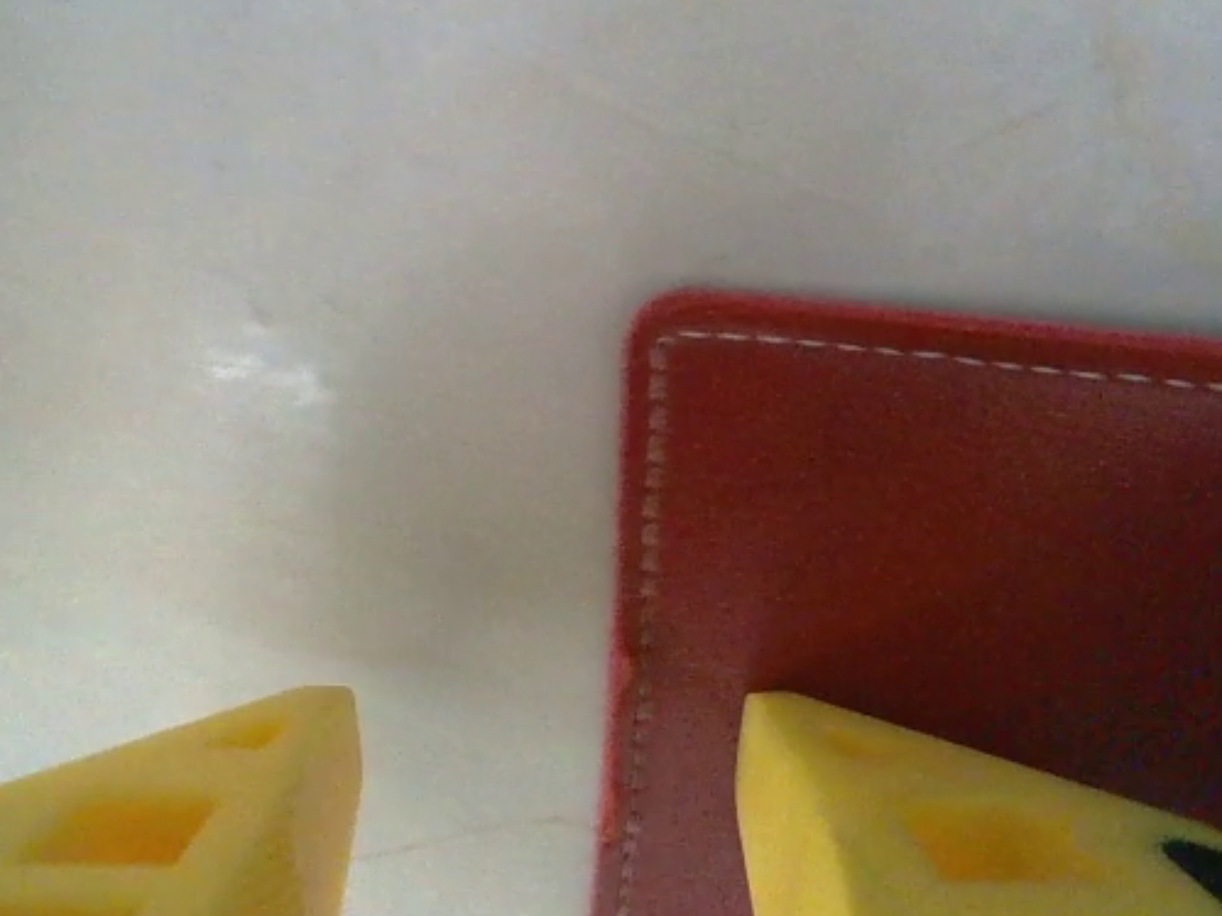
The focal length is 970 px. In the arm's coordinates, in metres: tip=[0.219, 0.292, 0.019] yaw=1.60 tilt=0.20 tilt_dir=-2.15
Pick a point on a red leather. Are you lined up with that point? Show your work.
Red leather: pixel (983, 611)
Going straight down, the gripper lands at: (561, 687)
Offset right in the image ≈ 0.038 m
Offset up in the image ≈ 0.015 m
Image right, in the arm's axes = (cos(yaw), sin(yaw)) = (cos(1.60), sin(1.60)) = (-0.029, 1.000)
Image up, in the arm's axes = (-sin(yaw), cos(yaw)) = (-1.000, -0.029)
Move = offset right × image right + offset up × image up = 0.038 × (-0.029, 1.000) + 0.015 × (-1.000, -0.029) = (-0.016, 0.038) m
Goal = tip + move = (0.219, 0.292) + (-0.016, 0.038) = (0.203, 0.330) m
Length of the move = √((-0.016)² + 0.038²) = 0.041 m
Lined up (within 0.02 m)? 0.041 ≥ 0.02, so no
